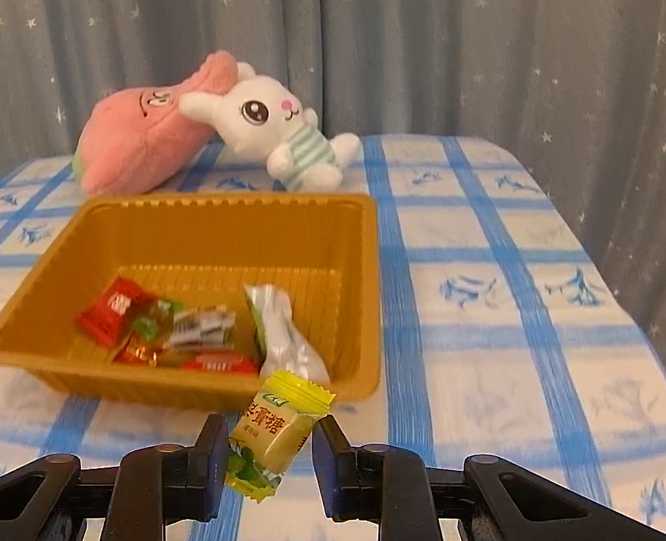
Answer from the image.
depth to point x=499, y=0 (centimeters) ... 66
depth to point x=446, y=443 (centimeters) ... 30
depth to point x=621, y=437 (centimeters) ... 29
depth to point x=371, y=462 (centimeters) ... 10
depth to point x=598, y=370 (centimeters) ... 34
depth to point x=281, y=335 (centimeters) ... 34
